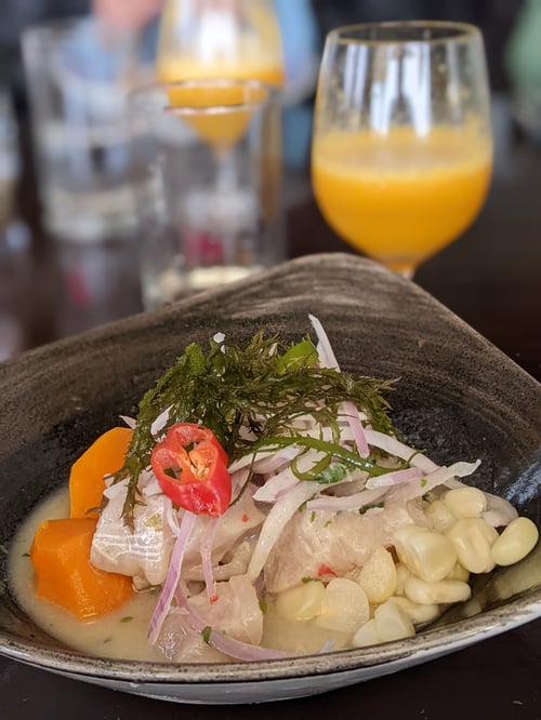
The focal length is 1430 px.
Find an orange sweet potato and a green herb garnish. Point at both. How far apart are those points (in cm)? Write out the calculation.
Orange sweet potato: at (75, 570), depth ≈ 47.8 cm
Green herb garnish: at (255, 404), depth ≈ 49.4 cm
Offset across the image ≈ 8.1 cm
Depth offset = 49.4 - 47.8 = 1.6 cm
Total distance = sqrt(offset across the image^2 + depth offset^2) = sqrt(8.1^2 + 1.6^2) = 8.3 cm
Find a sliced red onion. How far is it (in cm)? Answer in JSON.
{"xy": [347, 404], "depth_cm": 50.2}
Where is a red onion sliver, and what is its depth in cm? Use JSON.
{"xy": [171, 576], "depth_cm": 46.7}
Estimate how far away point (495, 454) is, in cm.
51.8
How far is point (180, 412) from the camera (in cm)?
49.0
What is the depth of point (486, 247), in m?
0.828
